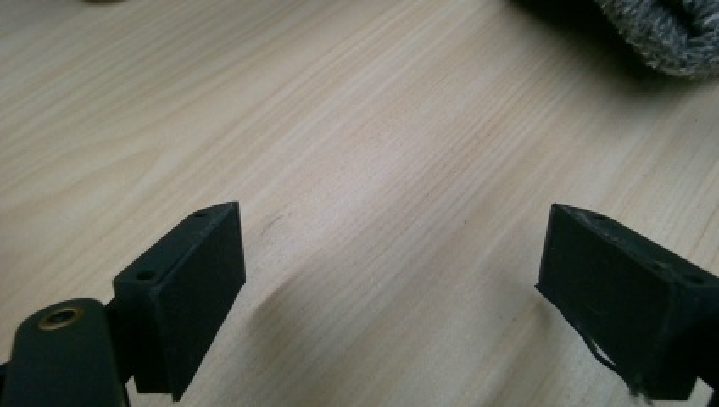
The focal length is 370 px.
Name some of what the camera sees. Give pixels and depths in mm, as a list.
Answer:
- cloth (670, 33): 121 mm

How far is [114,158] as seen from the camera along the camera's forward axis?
0.14 m

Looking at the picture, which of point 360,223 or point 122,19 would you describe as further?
point 122,19

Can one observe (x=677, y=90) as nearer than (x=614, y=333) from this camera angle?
No

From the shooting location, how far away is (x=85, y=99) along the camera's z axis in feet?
0.53

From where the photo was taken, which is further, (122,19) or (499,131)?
(122,19)

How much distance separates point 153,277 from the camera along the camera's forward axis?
0.06 metres

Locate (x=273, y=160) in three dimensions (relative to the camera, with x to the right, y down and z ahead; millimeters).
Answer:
(-32, -16, 139)

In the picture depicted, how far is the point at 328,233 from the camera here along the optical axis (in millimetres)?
123

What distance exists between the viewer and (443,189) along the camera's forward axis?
13.0 centimetres

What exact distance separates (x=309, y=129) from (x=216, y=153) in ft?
0.12

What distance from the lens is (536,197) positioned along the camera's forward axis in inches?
4.98

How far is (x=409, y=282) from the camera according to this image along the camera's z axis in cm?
11.4

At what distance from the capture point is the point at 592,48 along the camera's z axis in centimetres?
16.2

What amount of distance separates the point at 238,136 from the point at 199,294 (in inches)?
3.42

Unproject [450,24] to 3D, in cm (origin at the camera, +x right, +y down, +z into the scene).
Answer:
(4.3, -8.5, 17.4)

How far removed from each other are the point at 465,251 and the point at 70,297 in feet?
0.41
